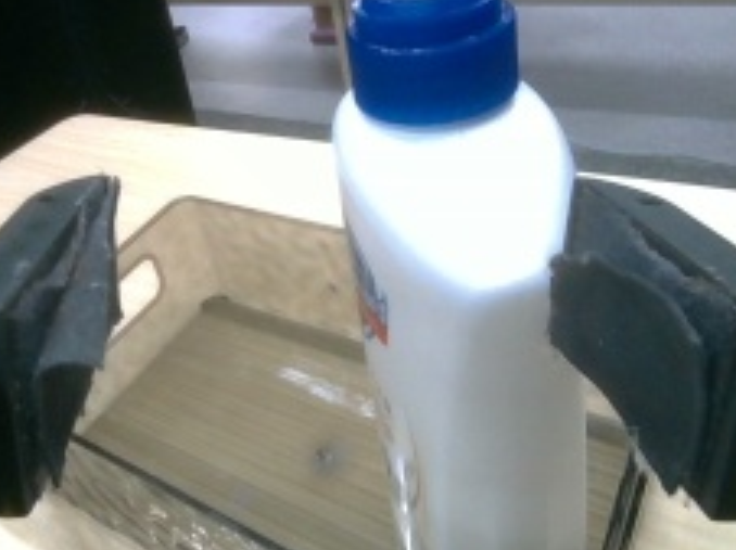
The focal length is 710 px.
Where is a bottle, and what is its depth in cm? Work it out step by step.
Position in the image: (454, 151)
Edge pixels: (344, 192), (570, 160)
Apparent span = sqrt((570 - 344)^2 + (192 - 160)^2) = 228 px
Real span: about 4.7 cm
Depth = focal length * real span / apparent span = 710 * 4.7 / 228 = 14.6 cm
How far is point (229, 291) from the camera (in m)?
0.44
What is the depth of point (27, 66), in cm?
157.0
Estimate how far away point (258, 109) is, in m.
2.08
